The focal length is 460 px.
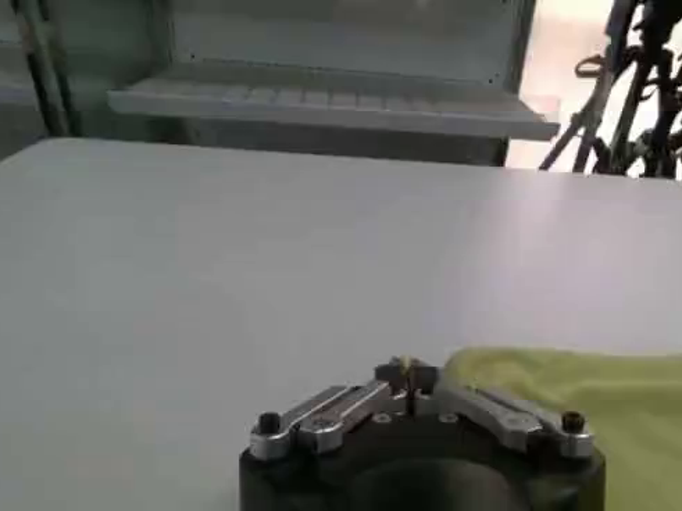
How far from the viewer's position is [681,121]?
105.9 centimetres

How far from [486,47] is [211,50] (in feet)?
2.34

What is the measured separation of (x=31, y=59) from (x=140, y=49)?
1.063ft

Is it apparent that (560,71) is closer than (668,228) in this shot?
No

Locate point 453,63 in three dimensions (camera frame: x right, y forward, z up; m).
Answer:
(0.302, 1.206, 0.513)

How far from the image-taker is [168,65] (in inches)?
45.98

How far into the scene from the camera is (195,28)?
1.18m

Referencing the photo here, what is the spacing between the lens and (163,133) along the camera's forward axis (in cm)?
122.2

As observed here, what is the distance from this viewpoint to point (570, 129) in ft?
4.04

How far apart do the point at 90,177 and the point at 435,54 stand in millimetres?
1023

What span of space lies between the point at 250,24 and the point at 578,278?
111.8cm

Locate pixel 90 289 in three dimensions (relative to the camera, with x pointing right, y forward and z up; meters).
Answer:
(-0.142, 0.273, -0.020)

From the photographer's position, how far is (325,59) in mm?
1210

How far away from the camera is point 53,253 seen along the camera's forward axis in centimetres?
30.3

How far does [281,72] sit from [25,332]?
1.04 m

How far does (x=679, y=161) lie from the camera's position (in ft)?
3.62

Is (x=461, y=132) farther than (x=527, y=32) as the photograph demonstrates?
No

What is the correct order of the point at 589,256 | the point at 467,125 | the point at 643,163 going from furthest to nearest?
the point at 643,163 > the point at 467,125 > the point at 589,256

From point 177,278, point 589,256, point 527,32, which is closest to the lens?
point 177,278

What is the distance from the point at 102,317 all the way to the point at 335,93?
0.87m

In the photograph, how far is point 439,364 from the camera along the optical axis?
9.01 inches

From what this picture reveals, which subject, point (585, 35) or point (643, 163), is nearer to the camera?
point (643, 163)

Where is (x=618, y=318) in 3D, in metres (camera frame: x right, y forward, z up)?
(0.170, 0.265, -0.039)
